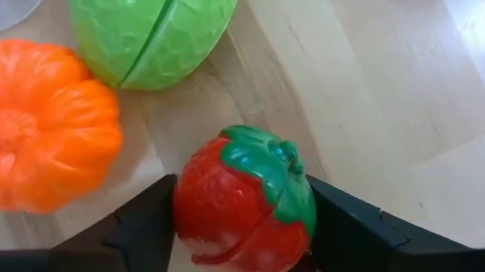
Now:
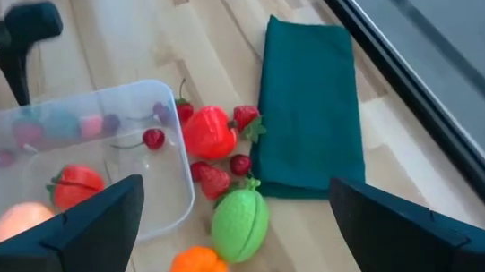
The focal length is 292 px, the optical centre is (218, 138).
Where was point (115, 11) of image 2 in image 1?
out of view
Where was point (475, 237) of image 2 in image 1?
on the gripper
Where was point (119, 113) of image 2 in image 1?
out of view
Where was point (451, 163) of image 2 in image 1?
out of view
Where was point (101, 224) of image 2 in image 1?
on the gripper
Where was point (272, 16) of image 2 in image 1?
out of view
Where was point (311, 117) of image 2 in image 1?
out of view
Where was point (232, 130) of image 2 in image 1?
out of view
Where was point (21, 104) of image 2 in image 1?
out of view
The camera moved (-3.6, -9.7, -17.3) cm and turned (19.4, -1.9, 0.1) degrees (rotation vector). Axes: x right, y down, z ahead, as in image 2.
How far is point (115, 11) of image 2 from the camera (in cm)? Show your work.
Match in image 1: out of view, so can't triangulate
Estimated depth ≈ 42.5 cm
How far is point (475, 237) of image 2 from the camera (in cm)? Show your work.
Match in image 1: it moves with the camera, so can't triangulate
Estimated depth ≈ 6.2 cm
